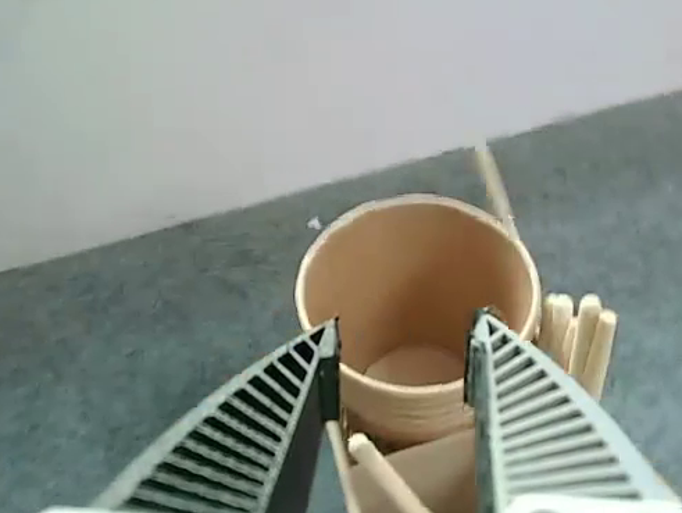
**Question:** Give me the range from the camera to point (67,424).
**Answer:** approx. 39.2 cm

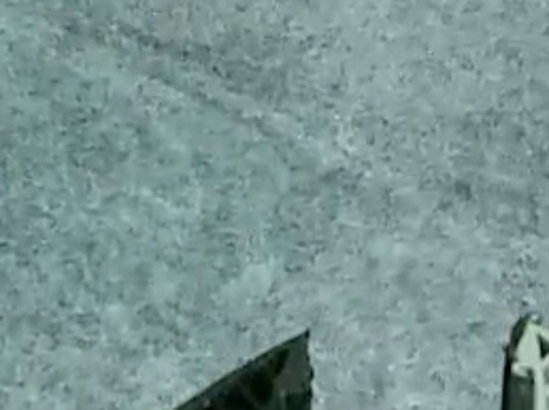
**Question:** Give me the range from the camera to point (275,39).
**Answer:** approx. 19.6 cm

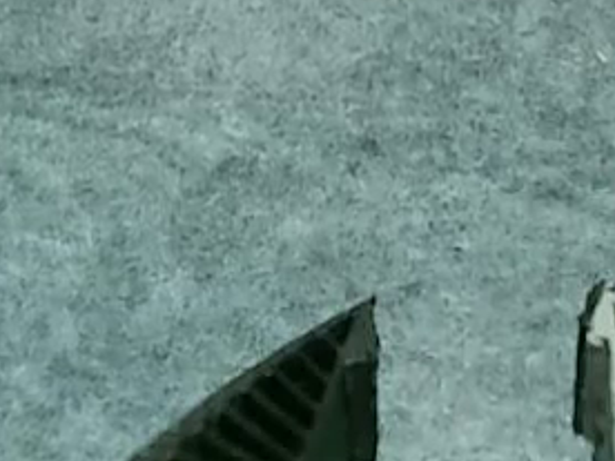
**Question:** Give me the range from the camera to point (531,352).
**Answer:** approx. 16.5 cm

